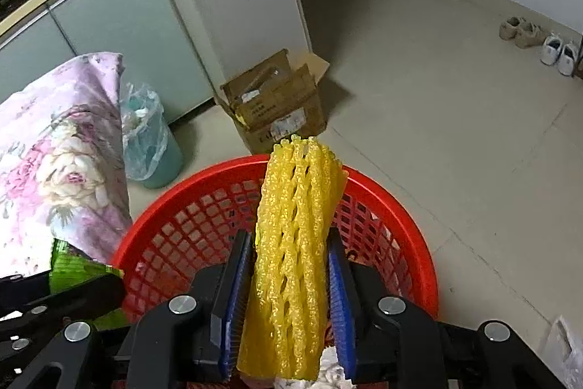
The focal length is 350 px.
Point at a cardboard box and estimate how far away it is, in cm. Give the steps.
Location: (273, 101)
Endpoints: (237, 128), (320, 79)
Span in pixels = √((320 - 237)² + (128 - 79)²) = 96 px
Physical span ≈ 29.7 cm
Distance = focal length × physical span / span in pixels = 350 × 29.7 / 96 = 108.3 cm
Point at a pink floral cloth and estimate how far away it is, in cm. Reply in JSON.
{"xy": [37, 173], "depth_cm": 28.9}
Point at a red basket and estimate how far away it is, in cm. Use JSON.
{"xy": [185, 232], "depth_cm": 25.4}
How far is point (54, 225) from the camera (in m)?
0.23
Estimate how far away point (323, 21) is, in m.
1.72
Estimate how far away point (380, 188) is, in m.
0.21
